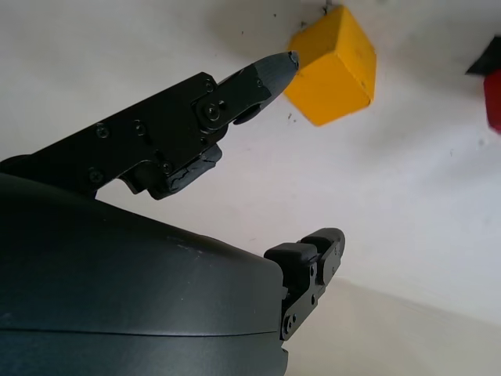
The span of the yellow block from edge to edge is 0.070 m.
